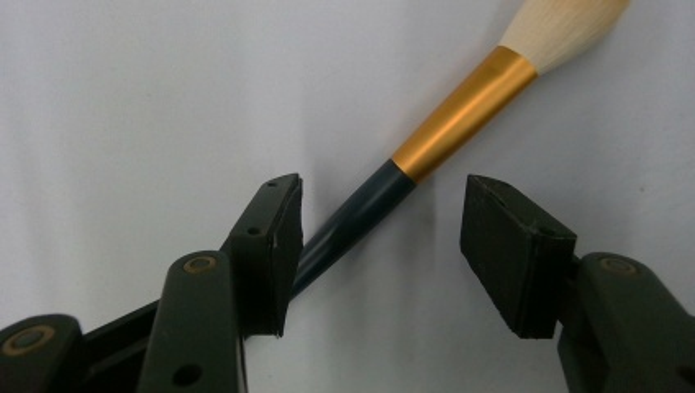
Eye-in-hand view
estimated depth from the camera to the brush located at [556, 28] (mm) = 96
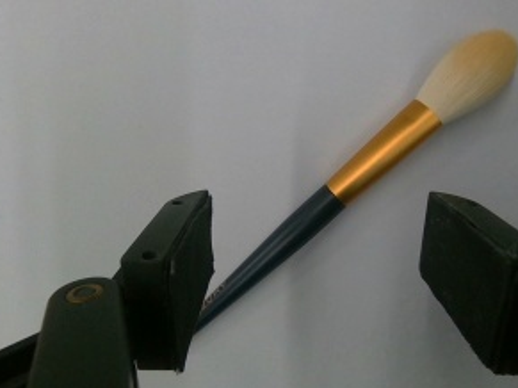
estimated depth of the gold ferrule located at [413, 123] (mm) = 140
